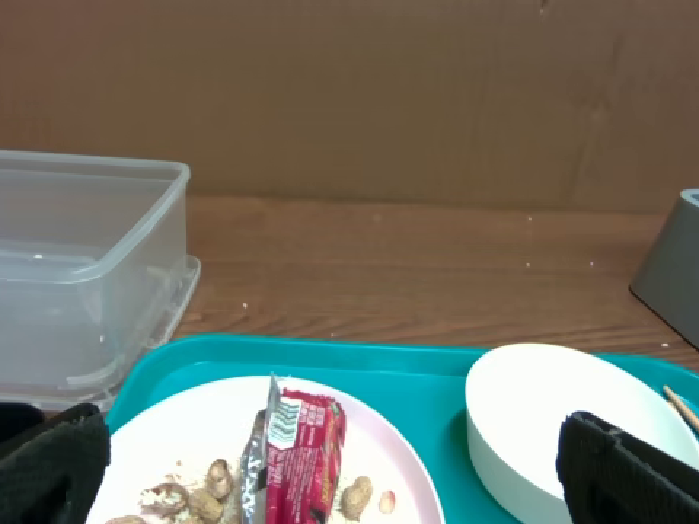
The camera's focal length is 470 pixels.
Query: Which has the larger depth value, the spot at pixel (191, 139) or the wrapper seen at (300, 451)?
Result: the spot at pixel (191, 139)
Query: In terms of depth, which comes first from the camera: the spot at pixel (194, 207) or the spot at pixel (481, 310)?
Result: the spot at pixel (481, 310)
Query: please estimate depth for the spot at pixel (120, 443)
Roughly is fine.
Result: about 25cm
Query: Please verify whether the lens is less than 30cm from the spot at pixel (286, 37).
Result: nope
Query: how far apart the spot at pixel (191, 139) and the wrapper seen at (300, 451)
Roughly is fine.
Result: about 45cm
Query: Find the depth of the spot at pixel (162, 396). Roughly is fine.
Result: about 31cm
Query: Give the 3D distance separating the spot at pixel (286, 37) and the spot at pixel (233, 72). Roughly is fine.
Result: about 7cm
